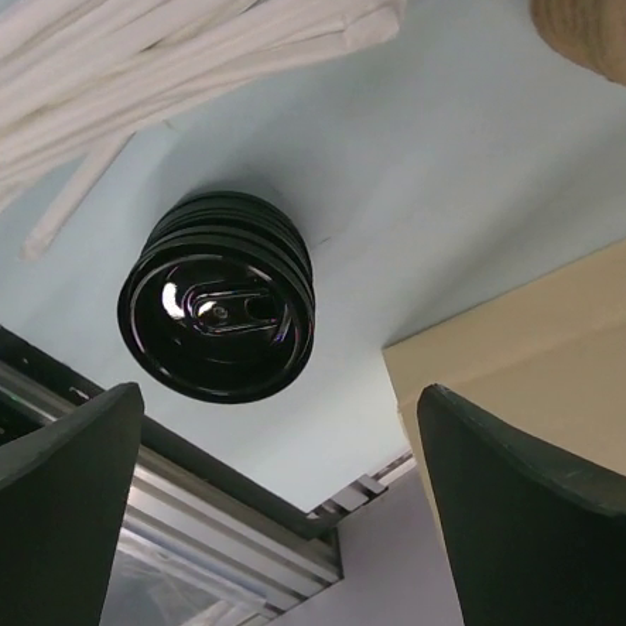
Input: Approach-axis distance from fingertips to the paper bag at (587, 394), please. [m]
Output: 0.061 meters.
Input: Is the paper bag at (587, 394) rightward of where the gripper currently is?
Output: Yes.
